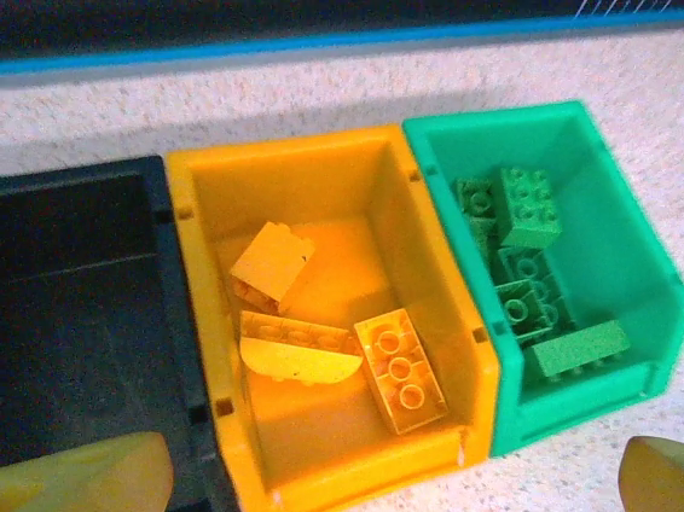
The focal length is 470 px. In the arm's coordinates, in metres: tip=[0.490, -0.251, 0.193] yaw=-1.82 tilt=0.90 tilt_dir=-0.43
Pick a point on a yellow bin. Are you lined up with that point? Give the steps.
Yellow bin: at (309, 449)
Spot straight below the gripper: (330, 478)
Offset right in the picture ≈ -0.008 m
Offset up in the picture ≈ 0.015 m
Picture right, in the arm's axes = (cos(yaw), sin(yaw)) = (cos(-1.82), sin(-1.82)) = (-0.247, -0.969)
Picture up, in the arm's axes = (-sin(yaw), cos(yaw)) = (0.969, -0.247)
Move = offset right * picture right + offset up * picture up = -0.008 * (-0.247, -0.969) + 0.015 * (0.969, -0.247) = (0.017, 0.004) m
Goal = tip + move = (0.490, -0.251) + (0.017, 0.004) = (0.507, -0.247) m
Distance to move = sqrt(0.017^2 + 0.004^2) = 0.017 m
Lined up (within 0.02 m)? 0.017 < 0.02, so yes
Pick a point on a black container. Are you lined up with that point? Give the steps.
Black container: at (100, 362)
Spot straight below the gripper: (330, 478)
Offset right in the picture ≈ -0.122 m
Offset up in the picture ≈ 0.056 m
Picture right, in the arm's axes = (cos(yaw), sin(yaw)) = (cos(-1.82), sin(-1.82)) = (-0.247, -0.969)
Picture up, in the arm's axes = (-sin(yaw), cos(yaw)) = (0.969, -0.247)
Move = offset right * picture right + offset up * picture up = -0.122 * (-0.247, -0.969) + 0.056 * (0.969, -0.247) = (0.084, 0.104) m
Goal = tip + move = (0.490, -0.251) + (0.084, 0.104) = (0.574, -0.147) m
Distance to move = sqrt(0.084^2 + 0.104^2) = 0.134 m
Lined up (within 0.02 m)? 0.134 >= 0.02, so no
